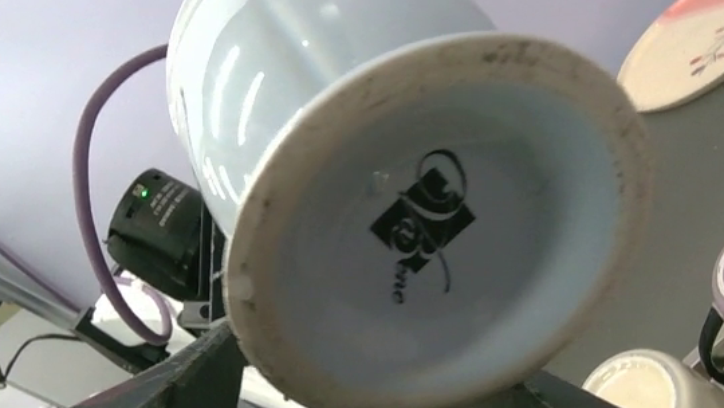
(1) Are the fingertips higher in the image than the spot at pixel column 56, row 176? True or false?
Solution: false
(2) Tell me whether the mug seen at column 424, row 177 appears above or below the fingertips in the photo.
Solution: above
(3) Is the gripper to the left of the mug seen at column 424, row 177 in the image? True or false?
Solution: true
